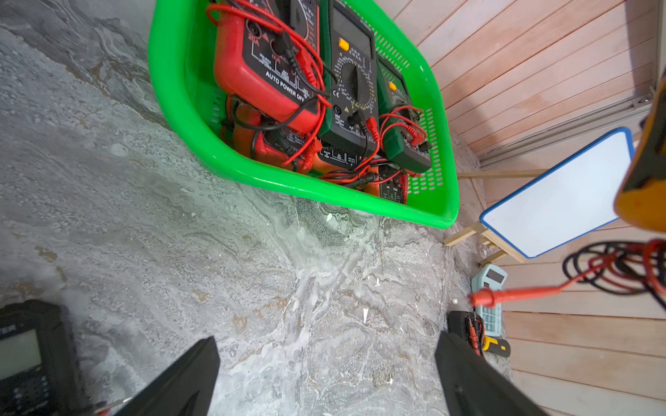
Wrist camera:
Suppose the image is mirrored across its vertical midline. Is the basket at pixel (181, 46) then left or right of centre?
A) right
B) left
Answer: A
Cropping away the half of the image without the part of the basket at pixel (181, 46), which half would be kept, right or left?
A) left
B) right
Answer: A
